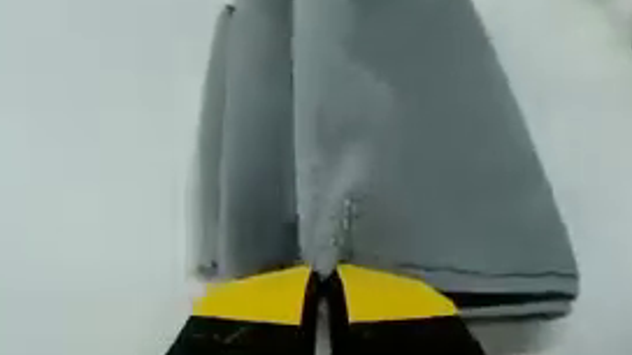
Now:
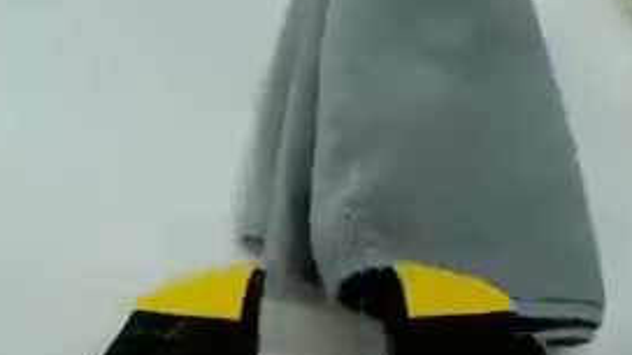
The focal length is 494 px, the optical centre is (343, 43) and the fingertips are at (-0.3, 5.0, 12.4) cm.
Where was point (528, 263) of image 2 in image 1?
[497, 241]
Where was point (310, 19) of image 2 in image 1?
[240, 46]
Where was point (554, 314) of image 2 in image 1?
[527, 288]
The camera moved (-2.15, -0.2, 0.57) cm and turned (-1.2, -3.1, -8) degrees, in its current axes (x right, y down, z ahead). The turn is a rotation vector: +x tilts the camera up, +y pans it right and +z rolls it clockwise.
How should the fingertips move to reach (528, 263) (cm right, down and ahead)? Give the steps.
Same point in image 1: (497, 241)
Lens distortion: too large to triangulate
Depth by eye ~ 19.3 cm
Right of the camera ~ 8.3 cm
Down from the camera ~ 9.8 cm
Offset = (right, down, depth) - fingertips = (8.3, 9.8, 19.3) - (-0.3, 5.0, 12.4) = (8.6, 4.8, 6.9) cm
Is that point where the fingertips would close? no
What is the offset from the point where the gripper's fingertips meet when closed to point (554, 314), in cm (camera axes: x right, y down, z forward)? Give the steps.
Same point in image 1: (527, 288)
Lens distortion: too large to triangulate
Depth by eye ~ 17.7 cm
Right of the camera ~ 9.2 cm
Down from the camera ~ 11.8 cm
Offset = (right, down, depth) - fingertips = (9.2, 11.8, 17.7) - (-0.3, 5.0, 12.4) = (9.5, 6.8, 5.3) cm
Is that point where the fingertips would close? no
